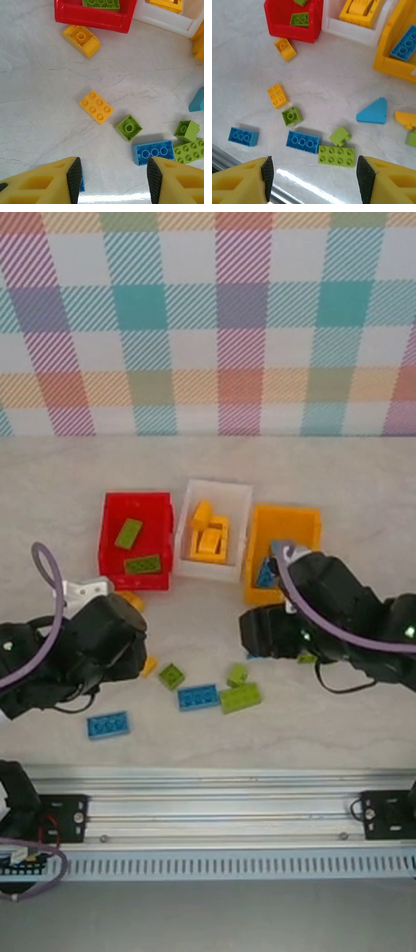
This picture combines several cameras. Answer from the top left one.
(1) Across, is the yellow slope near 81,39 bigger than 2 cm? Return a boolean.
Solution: True
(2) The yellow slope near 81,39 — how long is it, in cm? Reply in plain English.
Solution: I'd put the yellow slope near 81,39 at 6.0 cm.
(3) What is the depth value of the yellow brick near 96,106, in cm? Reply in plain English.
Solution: Somewhere near 26.1 cm.
